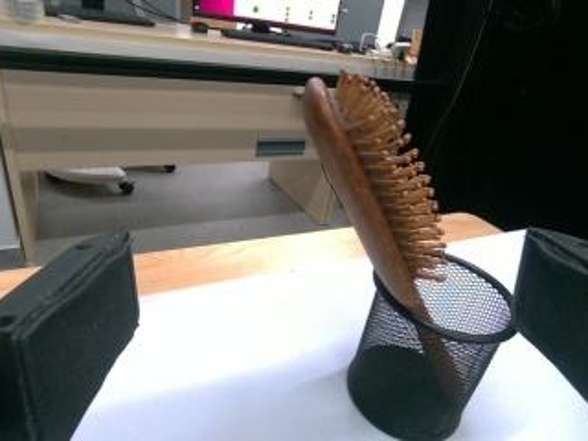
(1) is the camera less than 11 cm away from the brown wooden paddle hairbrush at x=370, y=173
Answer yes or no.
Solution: No.
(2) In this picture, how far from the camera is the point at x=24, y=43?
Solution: 99.3 cm.
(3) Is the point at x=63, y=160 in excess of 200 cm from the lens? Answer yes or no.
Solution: No.
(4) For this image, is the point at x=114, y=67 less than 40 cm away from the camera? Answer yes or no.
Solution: No.
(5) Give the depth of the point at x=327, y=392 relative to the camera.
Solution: 28.7 cm.
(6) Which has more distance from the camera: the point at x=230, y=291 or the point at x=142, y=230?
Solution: The point at x=142, y=230.
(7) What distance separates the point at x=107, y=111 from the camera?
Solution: 120.7 cm.
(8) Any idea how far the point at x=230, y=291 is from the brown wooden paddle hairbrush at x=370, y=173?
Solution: 22.8 cm.
